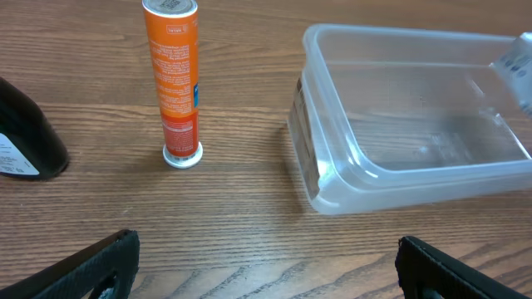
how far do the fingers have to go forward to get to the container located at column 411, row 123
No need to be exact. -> approx. 24 centimeters
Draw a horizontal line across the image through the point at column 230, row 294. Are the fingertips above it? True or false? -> true
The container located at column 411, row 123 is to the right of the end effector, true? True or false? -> true
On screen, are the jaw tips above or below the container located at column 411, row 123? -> below
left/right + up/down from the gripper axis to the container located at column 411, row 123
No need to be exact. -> 18 centimeters right and 4 centimeters down
